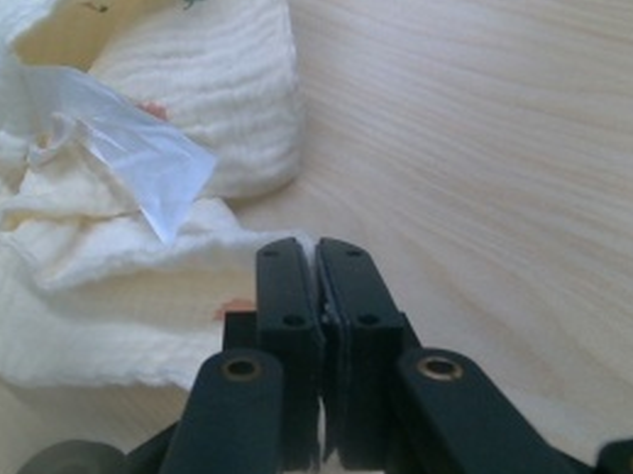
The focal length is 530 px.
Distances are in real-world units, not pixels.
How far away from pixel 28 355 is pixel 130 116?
9.2cm

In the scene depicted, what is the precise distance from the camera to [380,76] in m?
0.25

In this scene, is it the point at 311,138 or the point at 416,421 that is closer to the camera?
the point at 416,421

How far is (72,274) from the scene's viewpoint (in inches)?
6.79

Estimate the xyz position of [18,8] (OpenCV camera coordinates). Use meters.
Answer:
(-0.126, -0.097, 0.214)

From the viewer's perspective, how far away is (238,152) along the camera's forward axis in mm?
201

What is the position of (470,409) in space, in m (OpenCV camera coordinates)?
(0.018, 0.020, 0.063)

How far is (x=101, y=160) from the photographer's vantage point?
0.19 metres

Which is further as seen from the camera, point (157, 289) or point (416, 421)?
point (157, 289)

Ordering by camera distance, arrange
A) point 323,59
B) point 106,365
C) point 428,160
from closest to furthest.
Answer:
point 106,365, point 428,160, point 323,59

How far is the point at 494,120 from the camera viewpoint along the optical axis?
223 millimetres

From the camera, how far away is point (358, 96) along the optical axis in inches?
9.47

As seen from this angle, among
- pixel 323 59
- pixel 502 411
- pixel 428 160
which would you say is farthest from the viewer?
pixel 323 59

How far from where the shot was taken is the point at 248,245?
0.16 meters

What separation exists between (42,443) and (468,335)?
13.4cm

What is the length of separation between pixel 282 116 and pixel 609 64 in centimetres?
14.2

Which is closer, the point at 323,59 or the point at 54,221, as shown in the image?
the point at 54,221

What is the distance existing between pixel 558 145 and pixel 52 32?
20.9cm

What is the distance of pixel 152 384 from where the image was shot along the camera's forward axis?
159 mm

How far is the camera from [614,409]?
0.492 ft

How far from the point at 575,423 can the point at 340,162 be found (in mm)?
120

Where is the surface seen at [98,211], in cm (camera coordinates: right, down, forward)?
(-7.9, -0.9, 18.6)

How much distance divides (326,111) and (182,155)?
0.07m
